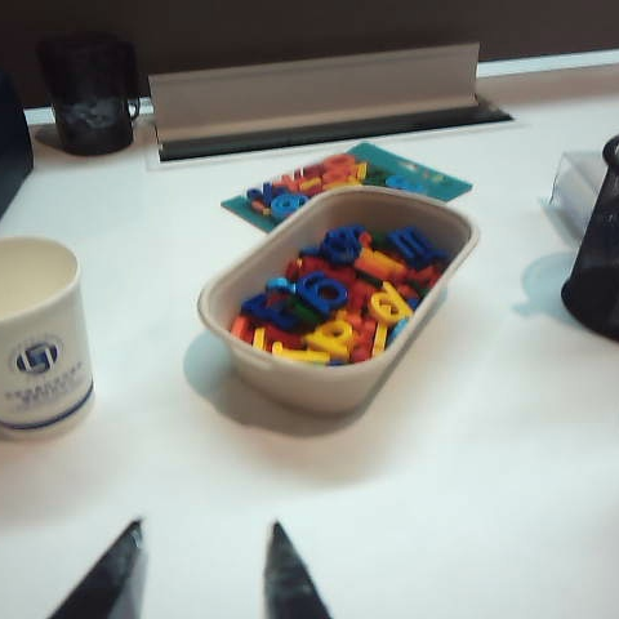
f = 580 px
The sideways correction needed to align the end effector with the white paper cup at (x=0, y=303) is 130 millimeters to the left.
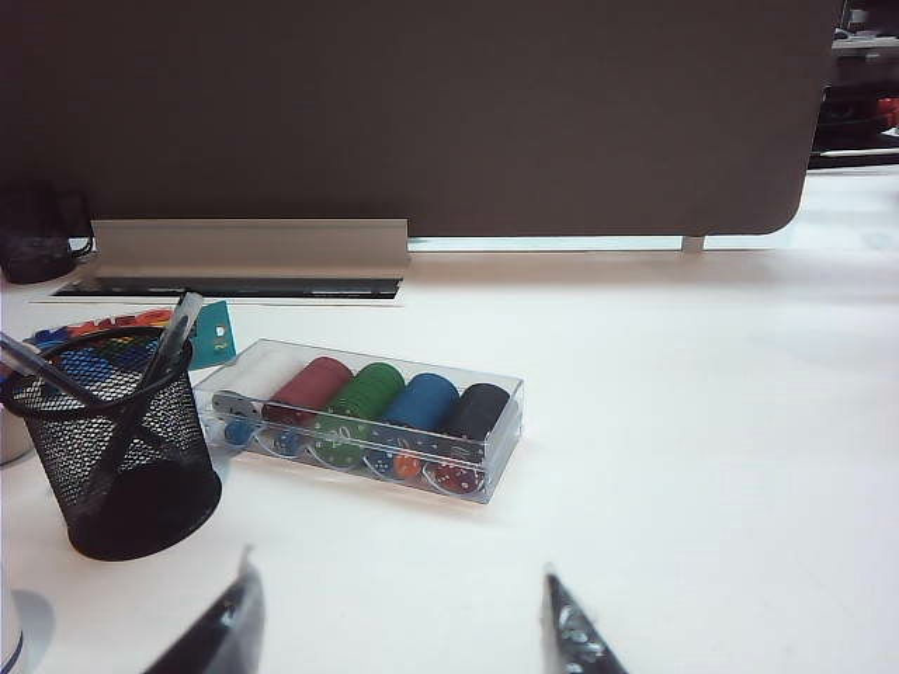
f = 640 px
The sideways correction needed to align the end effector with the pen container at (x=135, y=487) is 162 millimeters to the left.
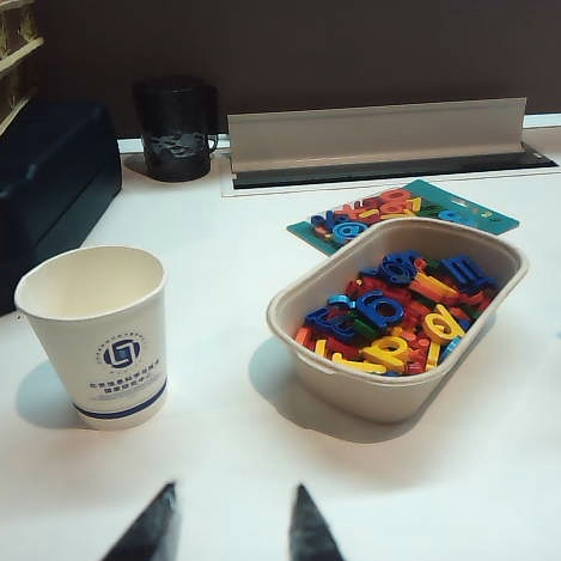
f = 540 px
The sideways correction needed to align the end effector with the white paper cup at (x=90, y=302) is 108 millimeters to the left.
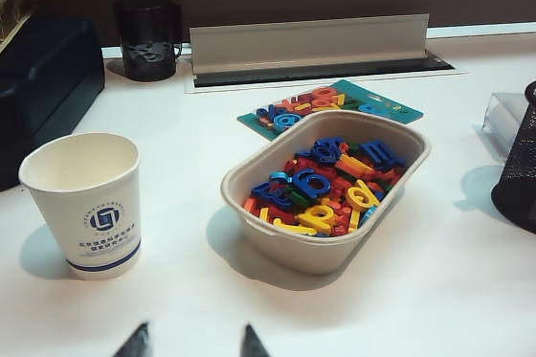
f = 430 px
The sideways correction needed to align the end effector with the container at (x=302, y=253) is 50 millimeters to the right.
